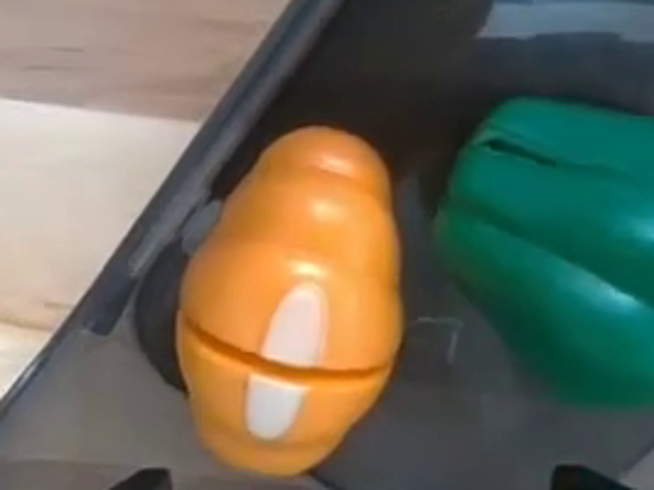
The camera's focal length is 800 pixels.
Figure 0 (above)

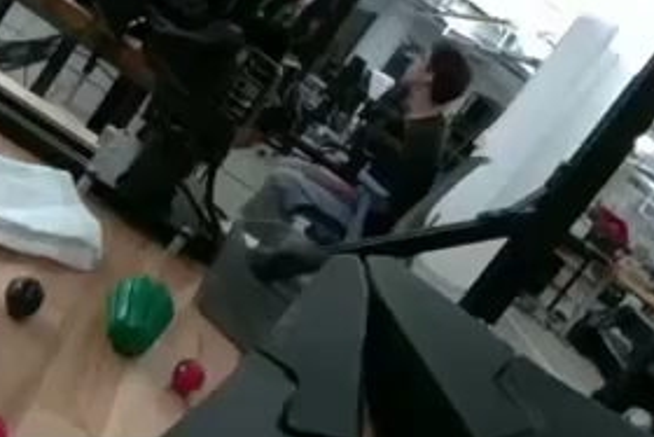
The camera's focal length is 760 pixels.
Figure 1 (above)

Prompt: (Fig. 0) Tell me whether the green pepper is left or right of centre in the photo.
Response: right

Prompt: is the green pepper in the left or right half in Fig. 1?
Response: left

